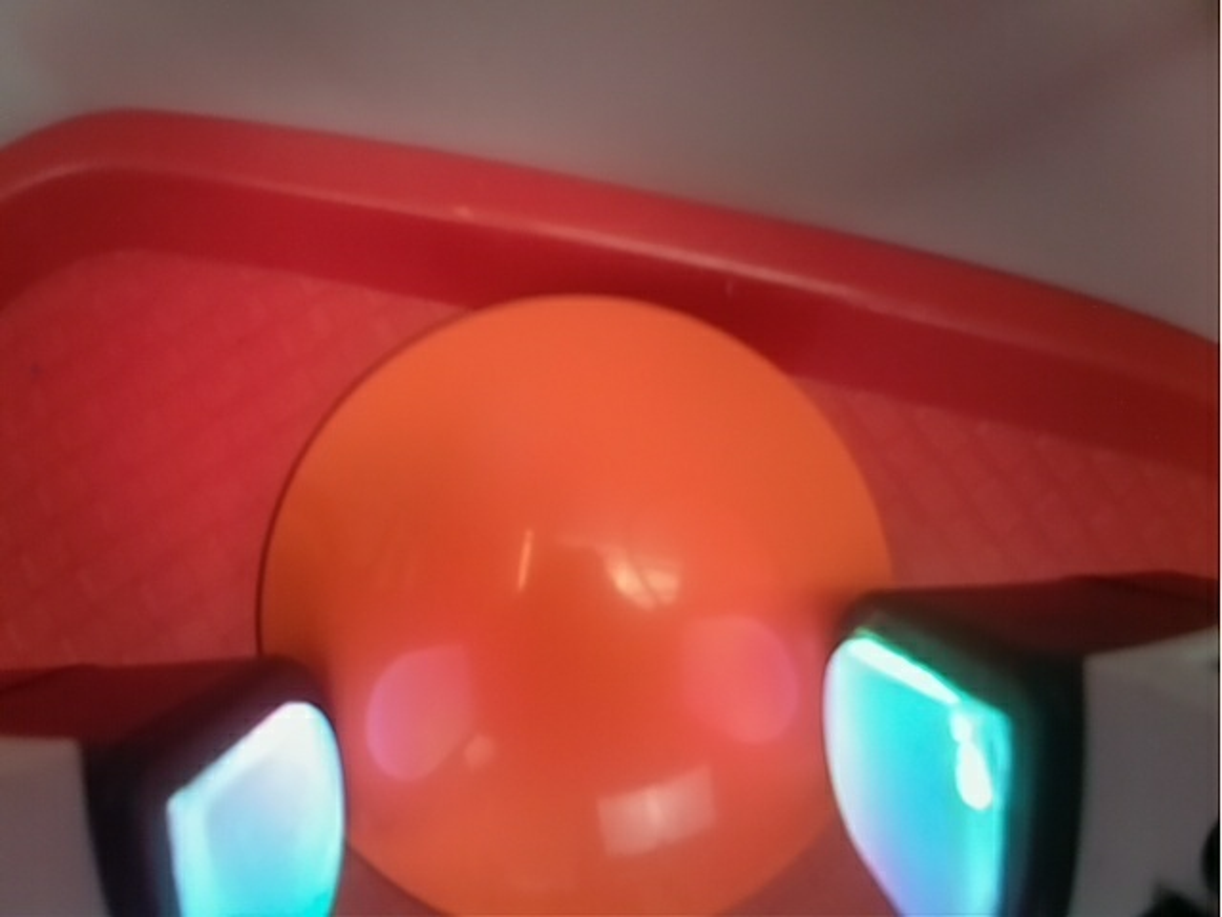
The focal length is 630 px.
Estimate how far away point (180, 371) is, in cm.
10.3
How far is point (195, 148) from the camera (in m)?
0.097
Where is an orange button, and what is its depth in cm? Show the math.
Location: (573, 554)
Edge pixels: (262, 605), (839, 605)
Apparent size = 839 - 262 = 577 px
True size ≈ 6.4 cm
Depth = focal length · true size / apparent size = 630 · 6.4 / 577 = 7.0 cm
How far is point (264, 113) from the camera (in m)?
0.104
